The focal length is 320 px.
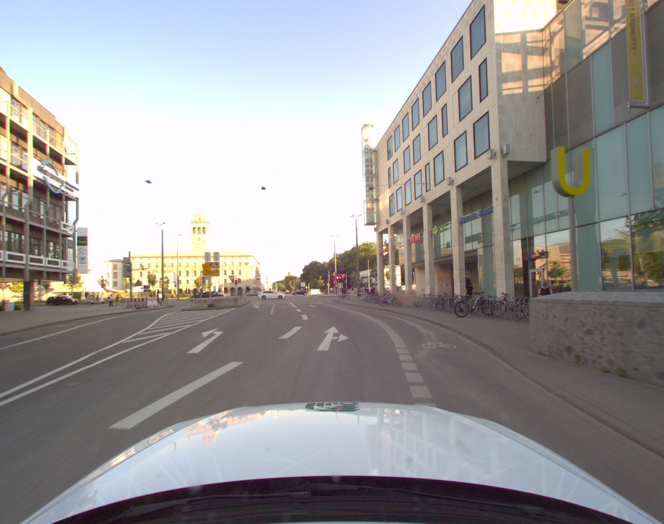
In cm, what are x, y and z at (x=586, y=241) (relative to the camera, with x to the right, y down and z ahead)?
(1413, -107, 1826)

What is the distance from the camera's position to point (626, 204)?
16.2 meters

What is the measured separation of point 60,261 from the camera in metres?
32.9

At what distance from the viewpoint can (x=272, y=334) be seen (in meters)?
9.80

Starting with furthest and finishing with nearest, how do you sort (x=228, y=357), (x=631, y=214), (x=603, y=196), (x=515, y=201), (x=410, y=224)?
(x=410, y=224)
(x=515, y=201)
(x=603, y=196)
(x=631, y=214)
(x=228, y=357)

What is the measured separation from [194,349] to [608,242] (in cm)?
2072

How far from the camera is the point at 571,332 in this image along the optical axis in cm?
565

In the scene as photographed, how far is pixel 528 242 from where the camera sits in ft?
73.3

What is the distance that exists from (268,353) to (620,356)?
6016 mm

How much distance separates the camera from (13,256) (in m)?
28.0

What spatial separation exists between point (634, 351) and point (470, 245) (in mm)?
25953

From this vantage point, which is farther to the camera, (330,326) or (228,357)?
(330,326)

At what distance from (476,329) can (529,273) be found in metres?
15.4

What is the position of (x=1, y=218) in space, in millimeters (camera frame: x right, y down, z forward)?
(-26461, -3383, 25648)

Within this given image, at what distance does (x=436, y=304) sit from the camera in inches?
737

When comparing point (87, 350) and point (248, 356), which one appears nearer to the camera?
point (248, 356)

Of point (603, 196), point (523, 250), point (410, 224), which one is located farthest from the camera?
point (410, 224)

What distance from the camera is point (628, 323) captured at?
15.5 ft

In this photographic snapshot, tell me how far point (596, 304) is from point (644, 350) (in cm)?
90

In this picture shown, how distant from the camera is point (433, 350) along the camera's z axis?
7.14 m

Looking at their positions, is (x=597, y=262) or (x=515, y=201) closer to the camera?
(x=597, y=262)

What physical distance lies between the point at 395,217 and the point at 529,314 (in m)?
32.7

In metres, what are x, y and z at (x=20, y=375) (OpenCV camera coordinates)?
(-5.32, 1.92, 5.33)
